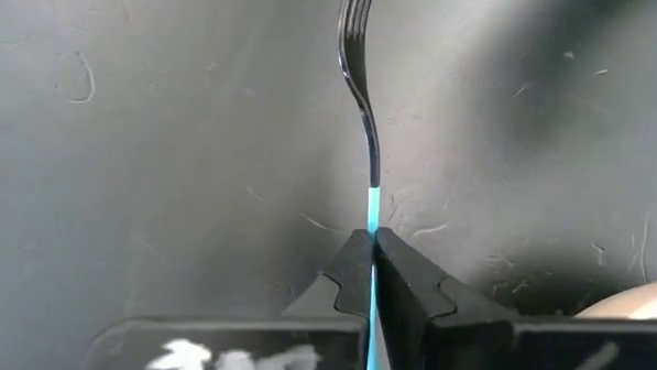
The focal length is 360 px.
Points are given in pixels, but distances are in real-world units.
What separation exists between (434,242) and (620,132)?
4.59 inches

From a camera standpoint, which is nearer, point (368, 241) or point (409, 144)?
point (368, 241)

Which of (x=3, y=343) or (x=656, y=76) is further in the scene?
(x=656, y=76)

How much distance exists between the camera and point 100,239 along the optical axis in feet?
0.539

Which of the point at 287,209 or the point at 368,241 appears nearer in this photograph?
the point at 368,241

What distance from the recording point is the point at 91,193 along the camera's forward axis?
6.55 inches

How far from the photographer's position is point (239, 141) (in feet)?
0.566

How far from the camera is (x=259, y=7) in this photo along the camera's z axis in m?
0.181

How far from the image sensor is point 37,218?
164 mm

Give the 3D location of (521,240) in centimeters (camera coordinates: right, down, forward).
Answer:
(9.5, 2.7, 17.3)

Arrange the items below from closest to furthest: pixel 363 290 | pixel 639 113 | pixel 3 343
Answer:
pixel 363 290, pixel 3 343, pixel 639 113

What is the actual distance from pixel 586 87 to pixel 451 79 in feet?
0.240

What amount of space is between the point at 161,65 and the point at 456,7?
0.506ft

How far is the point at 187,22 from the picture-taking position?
0.178 m

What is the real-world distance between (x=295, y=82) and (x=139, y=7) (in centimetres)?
8.7

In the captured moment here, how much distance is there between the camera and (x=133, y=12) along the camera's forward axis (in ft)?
0.583

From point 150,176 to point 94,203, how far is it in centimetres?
2.8

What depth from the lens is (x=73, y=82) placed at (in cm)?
17.2

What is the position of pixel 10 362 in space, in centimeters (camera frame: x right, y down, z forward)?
(-13.7, 7.7, 15.6)

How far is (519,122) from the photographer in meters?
0.180

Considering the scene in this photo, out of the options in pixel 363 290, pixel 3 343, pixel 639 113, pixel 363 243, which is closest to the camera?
pixel 363 290

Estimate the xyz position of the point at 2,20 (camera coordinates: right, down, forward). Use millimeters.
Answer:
(-157, -79, 174)

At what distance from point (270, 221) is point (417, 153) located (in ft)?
0.259
